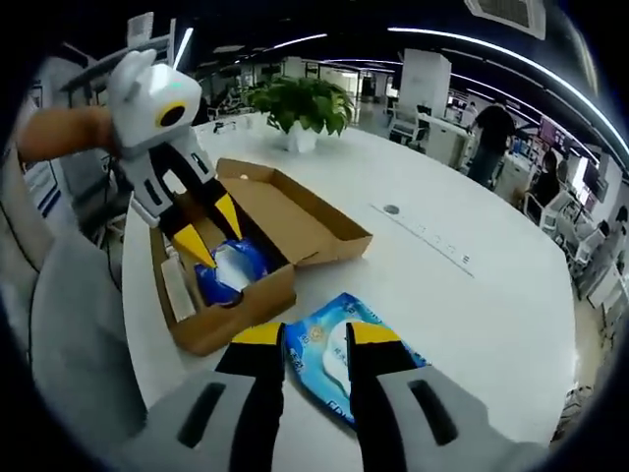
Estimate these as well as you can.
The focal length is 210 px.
Prompt: How much further from the lens than the point at (369,321) is the point at (319,151)? (in inches) Roughly is fine. Leave out the unit.
Response: 21

Prompt: Checking: how far is the point at (369,321) from the point at (352,93)? (in inches) Roughly is fine. Leave out the unit.
Response: 256

Prompt: From this vantage point, how far off is the point at (339,301)? (in inches) Roughly is fine. Leave out the unit.
Response: 10

Prompt: When you look at this photo, can you tell me which of the two, the point at (352,93) or the point at (304,365), is positioned farther away from the camera that took it?
Response: point at (352,93)

Prompt: So how far is the point at (304,365) from the point at (383,119)? (in inches) Roughly is fine. Leave out the unit.
Response: 206

